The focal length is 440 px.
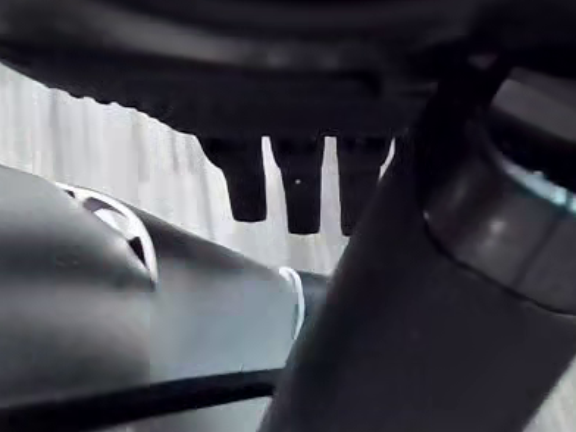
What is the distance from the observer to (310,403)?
80mm

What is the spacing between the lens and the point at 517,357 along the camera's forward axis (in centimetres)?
5.8

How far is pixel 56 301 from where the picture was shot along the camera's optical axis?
0.460 ft

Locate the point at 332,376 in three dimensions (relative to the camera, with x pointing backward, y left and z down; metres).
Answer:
(-0.074, -0.008, 0.027)

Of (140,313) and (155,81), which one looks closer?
(155,81)

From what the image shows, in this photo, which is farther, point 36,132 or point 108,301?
point 36,132

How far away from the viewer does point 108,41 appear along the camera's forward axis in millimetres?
64

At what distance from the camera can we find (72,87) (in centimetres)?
7.8

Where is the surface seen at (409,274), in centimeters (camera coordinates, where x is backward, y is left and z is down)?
(-6.1, -1.7, 0.8)

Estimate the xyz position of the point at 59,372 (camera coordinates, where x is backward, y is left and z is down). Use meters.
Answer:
(-0.134, 0.062, 0.043)

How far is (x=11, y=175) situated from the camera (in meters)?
0.16

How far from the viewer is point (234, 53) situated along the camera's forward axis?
0.207 feet

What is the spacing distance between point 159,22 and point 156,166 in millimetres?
750

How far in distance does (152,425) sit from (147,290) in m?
0.04

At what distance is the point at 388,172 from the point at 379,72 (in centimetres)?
1.5

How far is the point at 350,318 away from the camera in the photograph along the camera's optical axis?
0.07 meters

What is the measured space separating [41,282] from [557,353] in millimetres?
134

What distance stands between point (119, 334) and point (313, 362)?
9.4 centimetres

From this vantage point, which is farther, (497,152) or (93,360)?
(93,360)

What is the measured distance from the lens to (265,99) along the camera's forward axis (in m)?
0.08

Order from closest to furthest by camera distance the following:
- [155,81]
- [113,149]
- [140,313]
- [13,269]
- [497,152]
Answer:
[497,152] < [155,81] < [13,269] < [140,313] < [113,149]

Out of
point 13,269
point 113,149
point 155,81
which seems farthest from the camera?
point 113,149

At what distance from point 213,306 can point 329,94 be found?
0.14 meters
